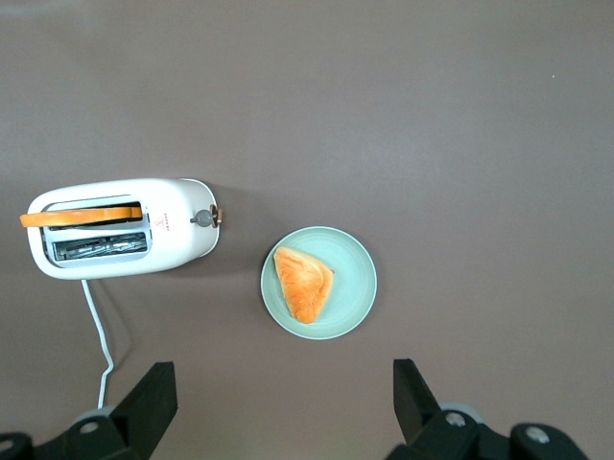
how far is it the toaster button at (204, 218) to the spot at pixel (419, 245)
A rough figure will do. 15 in.
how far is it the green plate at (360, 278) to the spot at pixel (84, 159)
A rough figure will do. 21 in.
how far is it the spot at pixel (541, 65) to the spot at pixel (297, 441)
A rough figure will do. 31 in.
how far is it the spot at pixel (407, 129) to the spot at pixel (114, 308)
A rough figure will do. 24 in.
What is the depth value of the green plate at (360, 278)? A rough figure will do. 26 in.
